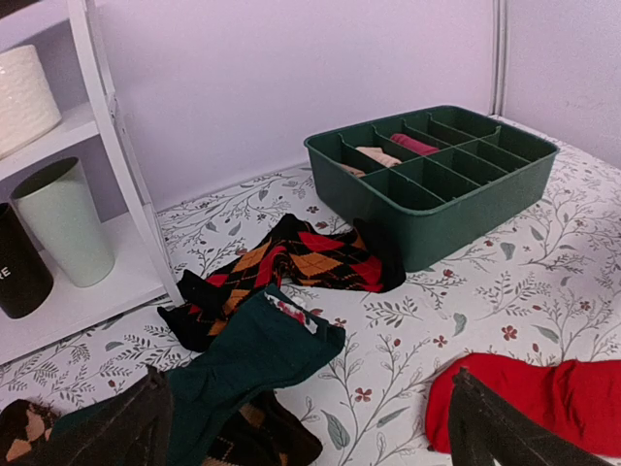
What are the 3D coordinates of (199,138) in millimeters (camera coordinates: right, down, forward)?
(-176, -146, 505)

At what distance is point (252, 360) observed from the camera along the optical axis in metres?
0.243

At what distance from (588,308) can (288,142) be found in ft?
1.703

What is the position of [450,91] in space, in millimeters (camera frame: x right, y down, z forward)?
(336, -322, 684)

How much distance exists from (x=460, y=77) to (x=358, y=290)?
2.080ft

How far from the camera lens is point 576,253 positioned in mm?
311

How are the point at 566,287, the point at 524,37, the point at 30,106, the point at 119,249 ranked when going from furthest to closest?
the point at 524,37, the point at 119,249, the point at 566,287, the point at 30,106

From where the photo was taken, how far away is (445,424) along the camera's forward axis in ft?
0.618

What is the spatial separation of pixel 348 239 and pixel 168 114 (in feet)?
1.101

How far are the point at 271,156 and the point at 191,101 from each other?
0.174 m

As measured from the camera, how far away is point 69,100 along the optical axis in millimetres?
372

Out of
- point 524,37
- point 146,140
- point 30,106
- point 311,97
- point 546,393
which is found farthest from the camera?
point 524,37

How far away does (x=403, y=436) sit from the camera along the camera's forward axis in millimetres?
199

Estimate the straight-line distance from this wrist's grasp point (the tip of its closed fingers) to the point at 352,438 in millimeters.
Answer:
152

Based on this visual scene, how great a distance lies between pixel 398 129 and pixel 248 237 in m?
0.290

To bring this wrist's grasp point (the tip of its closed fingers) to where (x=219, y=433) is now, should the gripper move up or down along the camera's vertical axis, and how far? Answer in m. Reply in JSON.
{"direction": "down", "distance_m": 0.094}

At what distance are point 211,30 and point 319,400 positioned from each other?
0.497m

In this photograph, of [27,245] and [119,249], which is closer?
[27,245]

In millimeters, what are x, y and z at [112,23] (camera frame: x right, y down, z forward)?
(-279, -291, 352)

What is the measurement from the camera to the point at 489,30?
64.6 centimetres

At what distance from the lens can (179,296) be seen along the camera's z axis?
31.8 cm

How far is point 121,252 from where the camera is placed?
1.186 feet

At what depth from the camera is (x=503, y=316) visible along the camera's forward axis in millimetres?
267

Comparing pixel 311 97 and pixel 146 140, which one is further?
pixel 311 97

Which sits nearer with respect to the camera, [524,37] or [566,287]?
[566,287]

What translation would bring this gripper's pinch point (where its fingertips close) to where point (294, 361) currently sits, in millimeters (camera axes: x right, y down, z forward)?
(-10, 48, 140)

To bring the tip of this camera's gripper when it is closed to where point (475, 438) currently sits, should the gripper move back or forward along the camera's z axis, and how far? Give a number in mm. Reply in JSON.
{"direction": "back", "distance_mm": 20}
